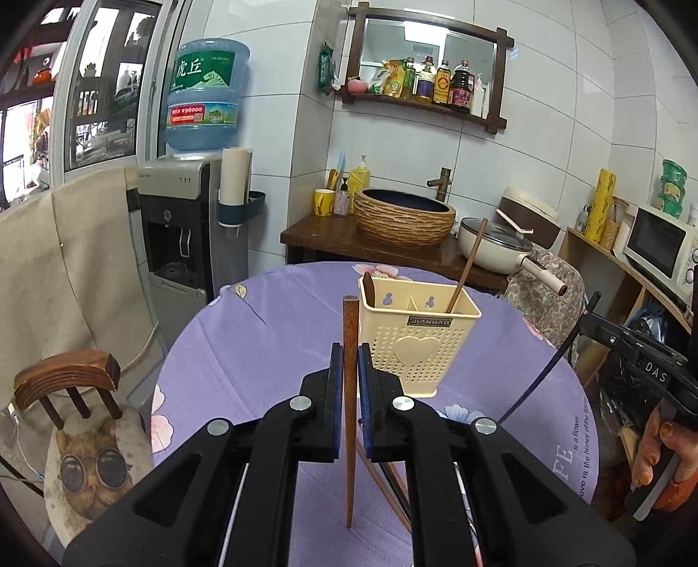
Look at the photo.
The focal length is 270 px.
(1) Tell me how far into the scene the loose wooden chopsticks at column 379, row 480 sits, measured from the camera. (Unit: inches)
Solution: 9.4 inches.
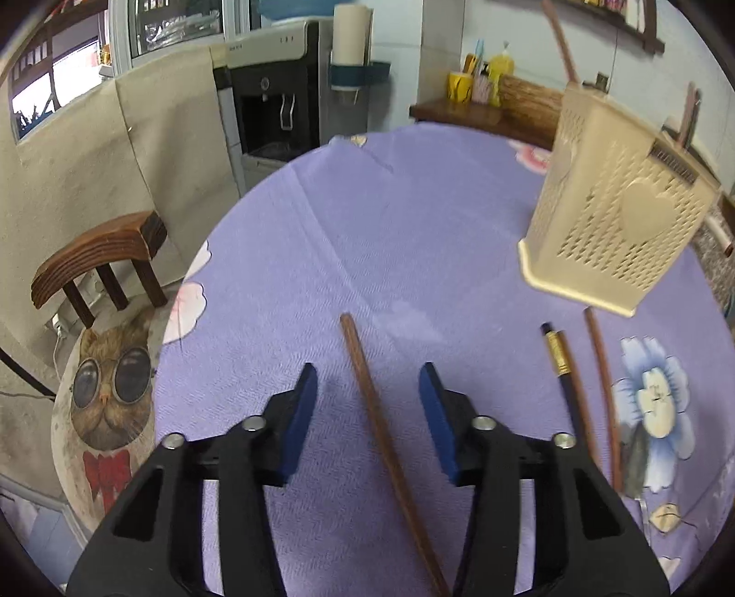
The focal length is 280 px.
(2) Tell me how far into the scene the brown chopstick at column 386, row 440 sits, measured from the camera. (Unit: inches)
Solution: 5.1 inches.
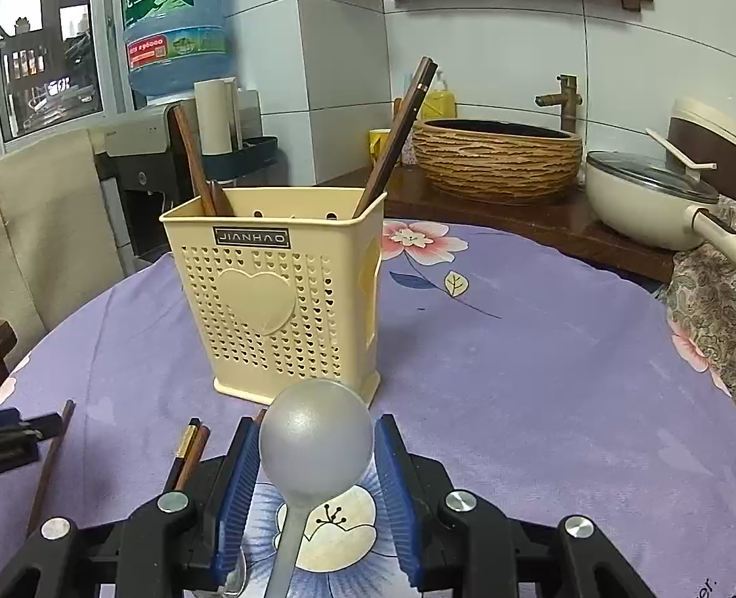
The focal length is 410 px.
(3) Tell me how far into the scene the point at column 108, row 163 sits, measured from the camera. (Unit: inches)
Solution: 35.0 inches.
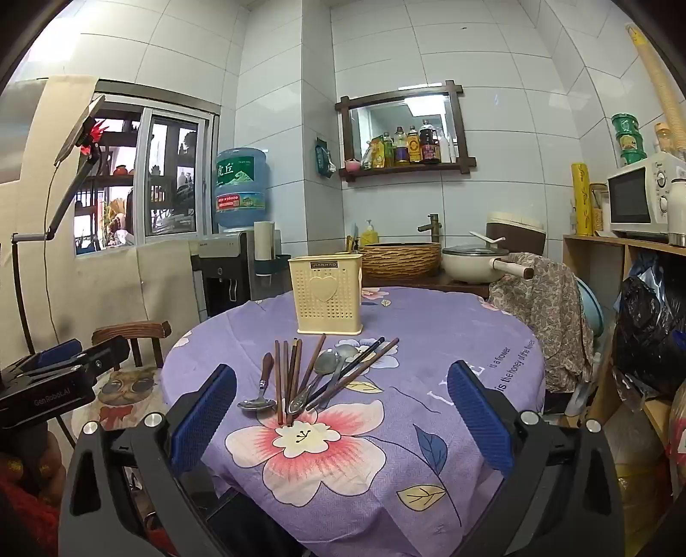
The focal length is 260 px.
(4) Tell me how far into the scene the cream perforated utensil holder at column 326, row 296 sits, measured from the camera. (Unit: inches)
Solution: 20.3 inches.
